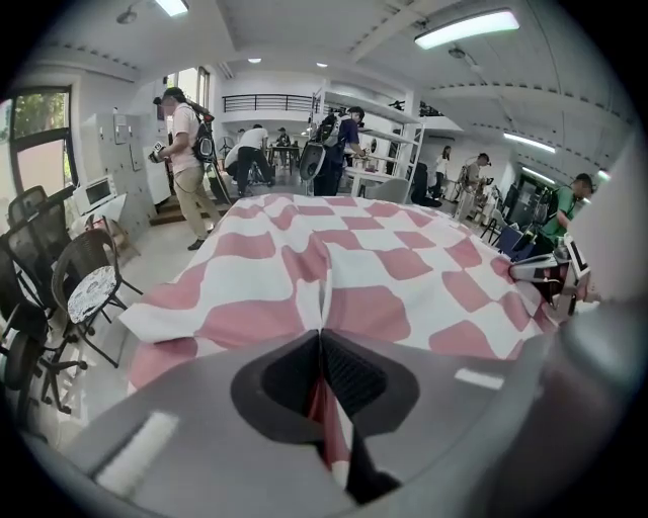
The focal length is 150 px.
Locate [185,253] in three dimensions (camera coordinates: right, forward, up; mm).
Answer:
(-1607, 1470, 20)

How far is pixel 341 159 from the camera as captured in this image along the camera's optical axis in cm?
158.8

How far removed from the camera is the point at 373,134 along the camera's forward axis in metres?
2.266

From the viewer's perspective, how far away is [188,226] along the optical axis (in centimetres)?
195.6

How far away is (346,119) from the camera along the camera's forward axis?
1337mm

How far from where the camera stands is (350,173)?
1.657 m

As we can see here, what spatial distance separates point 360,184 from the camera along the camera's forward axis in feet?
5.361

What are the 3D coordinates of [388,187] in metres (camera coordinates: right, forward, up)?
(0.664, 1.344, 0.662)

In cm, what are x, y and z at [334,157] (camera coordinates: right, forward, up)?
(16.1, 154.3, 111.0)

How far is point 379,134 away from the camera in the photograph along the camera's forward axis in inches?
86.59

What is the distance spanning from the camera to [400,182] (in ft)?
4.326

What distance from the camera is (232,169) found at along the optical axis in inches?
100.84
